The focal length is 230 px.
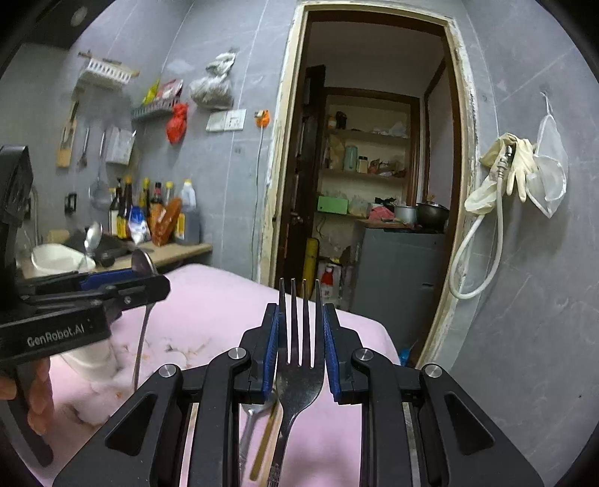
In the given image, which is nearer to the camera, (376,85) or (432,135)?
(432,135)

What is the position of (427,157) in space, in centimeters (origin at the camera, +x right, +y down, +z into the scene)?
(104.5, -74.1, 152.5)

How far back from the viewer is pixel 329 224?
1.987m

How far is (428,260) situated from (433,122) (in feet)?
3.761

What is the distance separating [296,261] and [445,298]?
1094 mm

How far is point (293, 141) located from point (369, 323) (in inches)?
29.52

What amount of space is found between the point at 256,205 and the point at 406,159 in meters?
1.623

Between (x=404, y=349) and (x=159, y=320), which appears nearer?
(x=159, y=320)

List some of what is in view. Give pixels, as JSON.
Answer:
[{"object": "fork", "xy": [300, 375]}]

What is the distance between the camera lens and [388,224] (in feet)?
3.630

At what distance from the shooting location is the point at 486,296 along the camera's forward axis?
595 millimetres

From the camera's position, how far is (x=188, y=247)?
788 millimetres

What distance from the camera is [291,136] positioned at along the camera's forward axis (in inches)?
32.17

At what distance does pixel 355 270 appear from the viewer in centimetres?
122.6

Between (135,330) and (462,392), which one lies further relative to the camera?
(135,330)

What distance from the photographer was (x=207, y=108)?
79.0cm

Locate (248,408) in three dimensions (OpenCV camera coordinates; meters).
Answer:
(-0.048, 0.158, 0.187)

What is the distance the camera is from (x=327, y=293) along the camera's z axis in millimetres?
1742
